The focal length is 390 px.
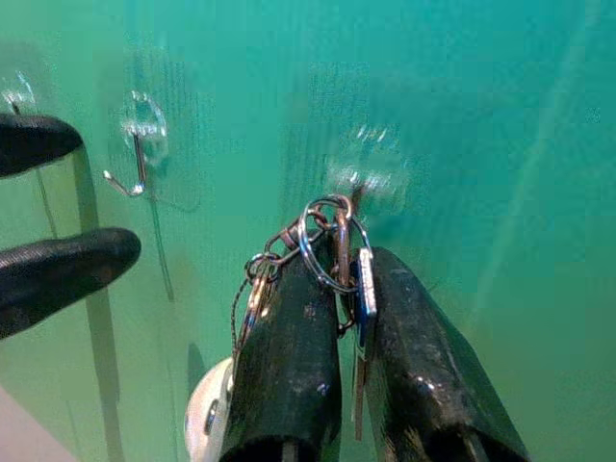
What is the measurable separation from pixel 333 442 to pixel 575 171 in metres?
0.07

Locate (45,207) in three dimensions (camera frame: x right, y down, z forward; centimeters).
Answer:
(-13.8, -1.1, 20.4)

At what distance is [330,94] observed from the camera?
0.10 metres

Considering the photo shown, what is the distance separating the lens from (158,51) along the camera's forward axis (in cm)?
13.1

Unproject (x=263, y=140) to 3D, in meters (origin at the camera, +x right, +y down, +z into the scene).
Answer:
(-0.014, -0.027, 0.121)

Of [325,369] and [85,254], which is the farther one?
[85,254]

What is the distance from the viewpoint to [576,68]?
0.08 metres

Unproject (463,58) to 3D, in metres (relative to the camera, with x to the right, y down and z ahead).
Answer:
(0.034, -0.037, 0.085)

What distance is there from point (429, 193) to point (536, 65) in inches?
1.39

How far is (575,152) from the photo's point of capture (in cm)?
8.1

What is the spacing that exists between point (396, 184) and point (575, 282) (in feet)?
0.15

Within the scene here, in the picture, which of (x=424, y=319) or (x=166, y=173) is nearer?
(x=424, y=319)

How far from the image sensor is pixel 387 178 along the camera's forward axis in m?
0.10

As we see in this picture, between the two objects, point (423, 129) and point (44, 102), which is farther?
point (44, 102)

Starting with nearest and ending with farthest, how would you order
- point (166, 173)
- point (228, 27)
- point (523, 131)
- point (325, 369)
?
point (325, 369) → point (523, 131) → point (228, 27) → point (166, 173)

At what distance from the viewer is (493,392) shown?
0.06 meters

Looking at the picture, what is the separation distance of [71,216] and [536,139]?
20.2cm

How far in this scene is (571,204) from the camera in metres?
0.08

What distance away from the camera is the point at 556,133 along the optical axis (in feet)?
0.27

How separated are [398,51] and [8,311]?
128mm

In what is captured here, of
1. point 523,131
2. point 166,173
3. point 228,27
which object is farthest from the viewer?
point 166,173

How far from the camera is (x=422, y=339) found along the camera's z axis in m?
0.07
